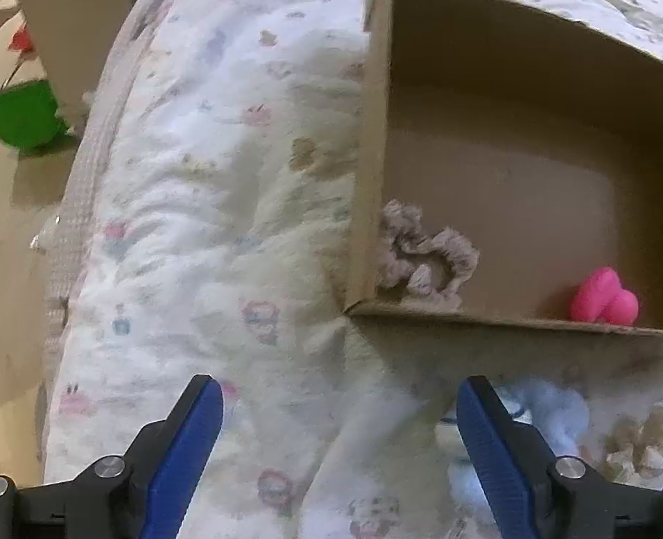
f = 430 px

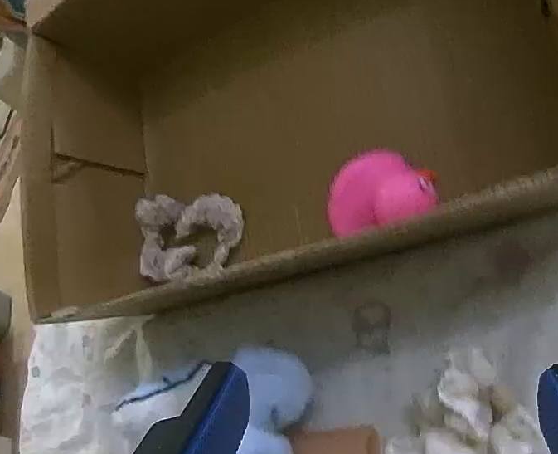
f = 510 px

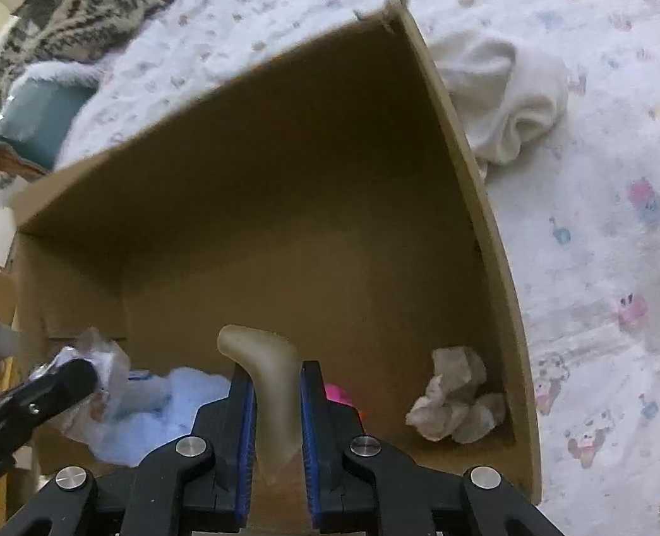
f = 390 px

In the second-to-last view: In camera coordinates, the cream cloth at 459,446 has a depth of 15.7 cm.
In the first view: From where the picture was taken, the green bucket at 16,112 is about 78.9 cm away.
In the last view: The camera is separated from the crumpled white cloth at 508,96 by 19.7 cm.
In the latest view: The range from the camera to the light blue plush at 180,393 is 21.7 cm.
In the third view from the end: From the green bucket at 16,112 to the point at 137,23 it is 72.6 cm.
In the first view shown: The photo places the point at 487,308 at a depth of 26.6 cm.
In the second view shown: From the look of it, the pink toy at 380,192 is 21.5 cm from the camera.
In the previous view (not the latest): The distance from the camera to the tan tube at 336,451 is 20.6 cm.
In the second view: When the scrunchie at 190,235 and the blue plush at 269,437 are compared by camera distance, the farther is the scrunchie.
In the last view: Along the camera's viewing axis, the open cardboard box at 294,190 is 24.8 cm out.
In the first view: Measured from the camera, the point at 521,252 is 27.7 cm away.
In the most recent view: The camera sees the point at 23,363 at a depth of 19.5 cm.
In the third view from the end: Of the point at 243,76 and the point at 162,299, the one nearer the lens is the point at 162,299.
